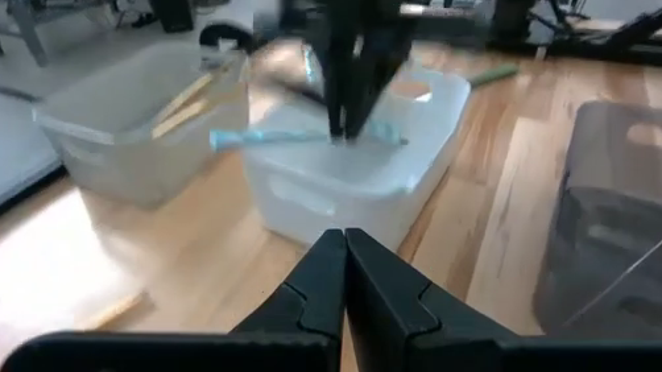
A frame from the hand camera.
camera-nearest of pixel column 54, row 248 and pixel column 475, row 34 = pixel column 475, row 34
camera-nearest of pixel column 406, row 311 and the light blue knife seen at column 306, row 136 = pixel column 406, row 311
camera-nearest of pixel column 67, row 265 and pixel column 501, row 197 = pixel column 67, row 265
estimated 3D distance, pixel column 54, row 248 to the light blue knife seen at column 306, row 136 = 9.3 in
